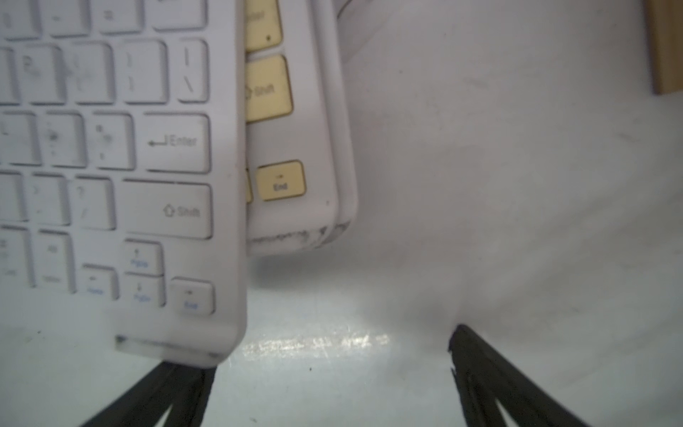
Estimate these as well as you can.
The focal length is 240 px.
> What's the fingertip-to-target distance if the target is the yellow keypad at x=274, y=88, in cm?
Roughly 8.7 cm.
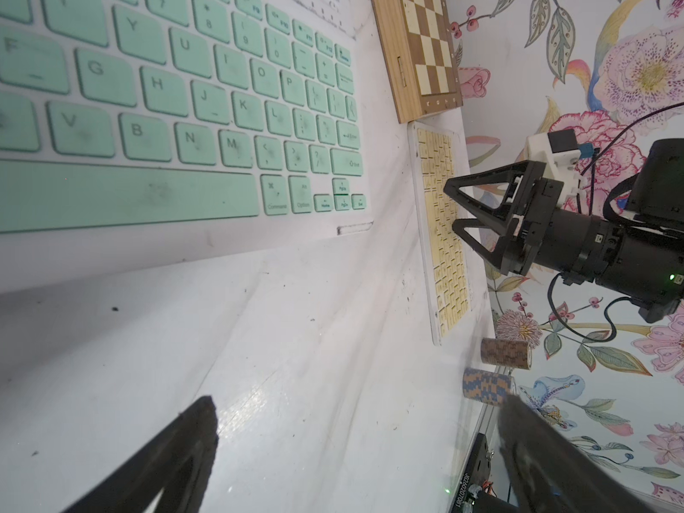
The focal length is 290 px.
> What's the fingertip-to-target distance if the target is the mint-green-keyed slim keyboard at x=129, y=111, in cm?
Roughly 12.4 cm.
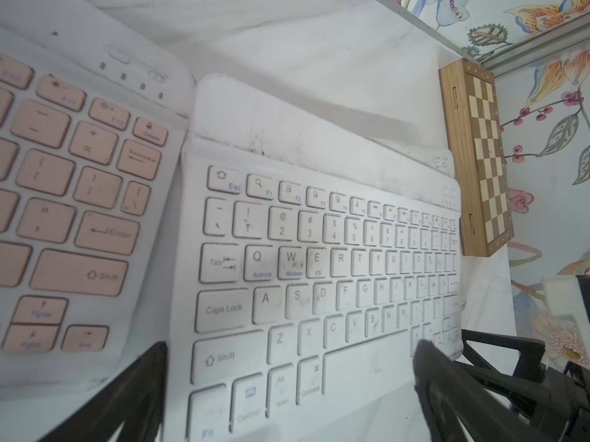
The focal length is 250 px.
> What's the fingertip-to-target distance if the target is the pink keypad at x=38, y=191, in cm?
Roughly 11.7 cm.
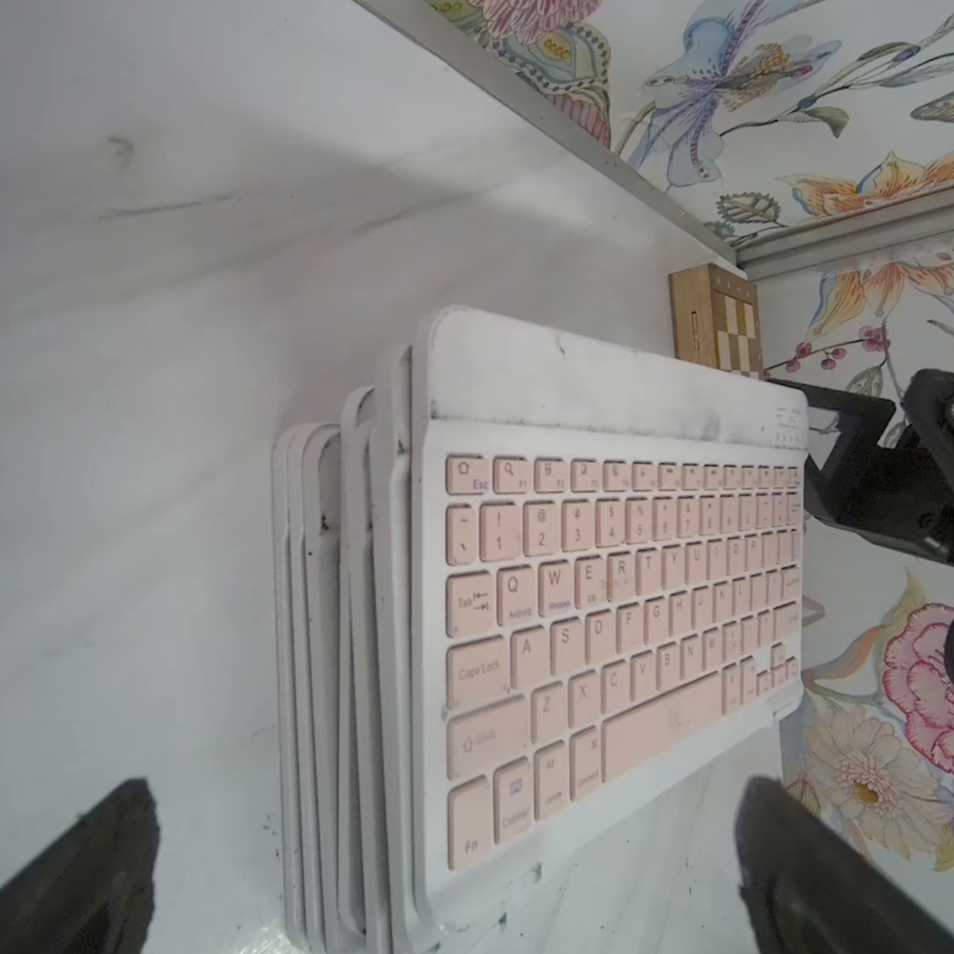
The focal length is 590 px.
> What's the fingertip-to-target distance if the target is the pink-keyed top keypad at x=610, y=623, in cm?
Roughly 10.8 cm.
